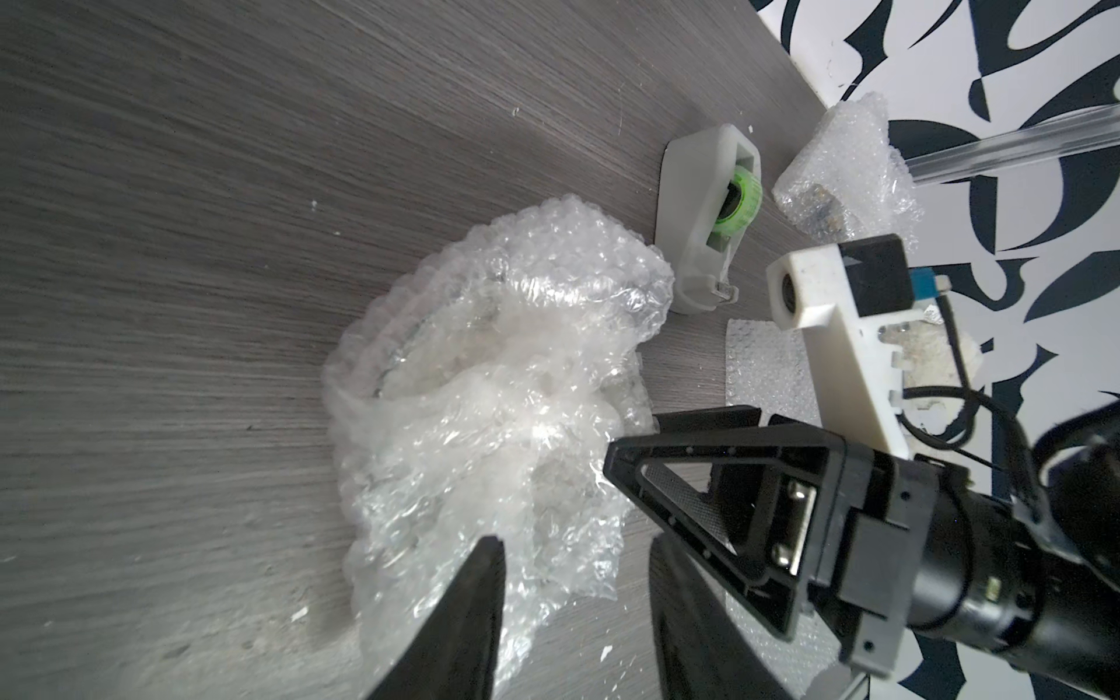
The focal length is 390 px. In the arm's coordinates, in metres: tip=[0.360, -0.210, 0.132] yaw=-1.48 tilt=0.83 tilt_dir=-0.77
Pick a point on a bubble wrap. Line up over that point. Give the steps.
Bubble wrap: at (484, 389)
Spot straight below the gripper: (450, 485)
Offset right in the image ≈ 0.008 m
Offset up in the image ≈ 0.034 m
Image right, in the arm's axes = (cos(yaw), sin(yaw)) = (cos(-1.48), sin(-1.48)) = (0.091, -0.996)
Image up, in the arm's axes = (-sin(yaw), cos(yaw)) = (0.996, 0.091)
Move = offset right × image right + offset up × image up = 0.008 × (0.091, -0.996) + 0.034 × (0.996, 0.091) = (0.035, -0.005) m
Goal = tip + move = (0.360, -0.210) + (0.035, -0.005) = (0.395, -0.215) m
Length of the move = √(0.035² + (-0.005)²) = 0.035 m
Lined up to begin with (within 0.02 m)? 0.035 ≥ 0.02, so no
